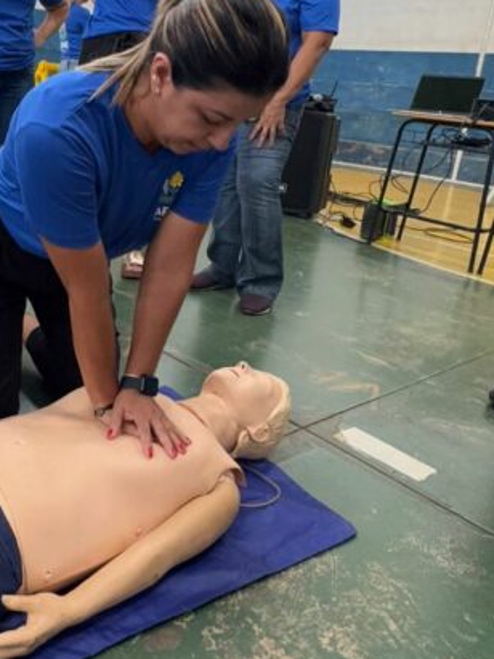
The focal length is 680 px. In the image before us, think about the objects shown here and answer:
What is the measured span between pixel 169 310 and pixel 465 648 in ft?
2.40

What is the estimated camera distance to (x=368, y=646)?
47.4 inches

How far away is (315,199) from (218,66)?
3.97m

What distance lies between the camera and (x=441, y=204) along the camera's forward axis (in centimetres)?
640

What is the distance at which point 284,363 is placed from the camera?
2254mm

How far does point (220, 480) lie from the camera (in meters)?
1.21

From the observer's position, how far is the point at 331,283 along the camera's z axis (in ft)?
10.8

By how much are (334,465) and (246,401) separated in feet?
1.25

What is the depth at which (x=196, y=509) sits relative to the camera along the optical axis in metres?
1.14

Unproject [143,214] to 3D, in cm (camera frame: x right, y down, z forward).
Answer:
(-22, -24, 136)

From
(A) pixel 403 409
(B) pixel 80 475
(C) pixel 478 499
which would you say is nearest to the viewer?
(B) pixel 80 475

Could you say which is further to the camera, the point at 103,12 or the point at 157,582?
the point at 103,12

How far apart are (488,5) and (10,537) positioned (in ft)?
26.2

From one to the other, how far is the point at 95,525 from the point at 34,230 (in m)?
0.51

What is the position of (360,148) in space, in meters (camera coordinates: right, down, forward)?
(1.27, -2.24, 8.50)

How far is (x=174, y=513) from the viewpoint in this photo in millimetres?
1135

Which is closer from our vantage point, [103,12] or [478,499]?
[478,499]

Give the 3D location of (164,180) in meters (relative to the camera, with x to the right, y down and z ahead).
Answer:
(-0.17, -0.30, 1.31)

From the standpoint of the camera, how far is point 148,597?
45.6 inches

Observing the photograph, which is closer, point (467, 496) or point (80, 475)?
point (80, 475)

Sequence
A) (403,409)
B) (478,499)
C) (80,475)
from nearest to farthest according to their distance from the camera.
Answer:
(80,475) → (478,499) → (403,409)

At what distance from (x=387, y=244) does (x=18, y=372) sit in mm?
3203

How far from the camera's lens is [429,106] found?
5.13 m
